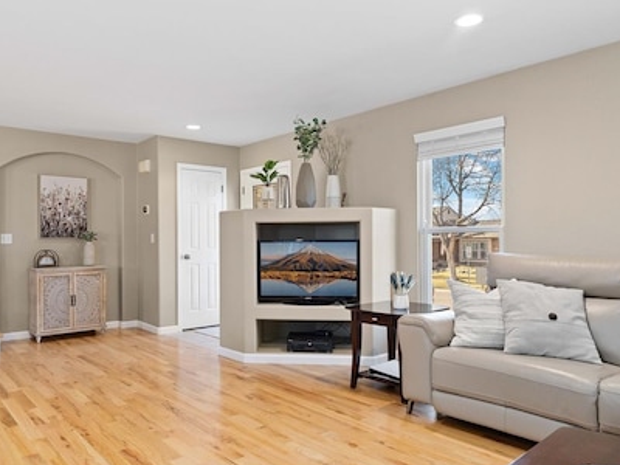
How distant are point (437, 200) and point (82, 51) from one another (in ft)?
9.92

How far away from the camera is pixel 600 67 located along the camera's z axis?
3435mm

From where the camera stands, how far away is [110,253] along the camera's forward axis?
617cm

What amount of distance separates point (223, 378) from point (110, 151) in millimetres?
3563

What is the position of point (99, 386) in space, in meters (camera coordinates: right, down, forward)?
(-1.60, 1.17, 3.67)

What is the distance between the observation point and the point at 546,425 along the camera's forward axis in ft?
8.58

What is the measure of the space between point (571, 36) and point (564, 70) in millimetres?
400

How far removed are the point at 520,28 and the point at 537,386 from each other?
2.05 meters

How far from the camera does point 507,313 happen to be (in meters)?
3.01

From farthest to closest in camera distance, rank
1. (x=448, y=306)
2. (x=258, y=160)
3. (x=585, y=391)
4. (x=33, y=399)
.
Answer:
(x=258, y=160) > (x=448, y=306) > (x=33, y=399) > (x=585, y=391)

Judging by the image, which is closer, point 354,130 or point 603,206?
point 603,206

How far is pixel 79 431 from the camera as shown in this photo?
278 cm

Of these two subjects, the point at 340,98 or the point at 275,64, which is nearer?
the point at 275,64

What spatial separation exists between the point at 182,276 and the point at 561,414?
14.6 ft

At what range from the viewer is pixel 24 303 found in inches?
215

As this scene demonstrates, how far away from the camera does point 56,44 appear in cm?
308

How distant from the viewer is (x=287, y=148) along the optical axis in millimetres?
5762

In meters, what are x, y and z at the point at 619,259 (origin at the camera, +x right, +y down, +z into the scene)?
(1.84, 0.16, 3.14)

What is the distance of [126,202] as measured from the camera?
6.27 m

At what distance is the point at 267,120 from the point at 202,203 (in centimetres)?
161

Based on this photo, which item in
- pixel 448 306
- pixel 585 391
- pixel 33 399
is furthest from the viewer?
pixel 448 306

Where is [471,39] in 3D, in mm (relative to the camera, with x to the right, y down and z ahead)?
(1002, -1205, 3238)
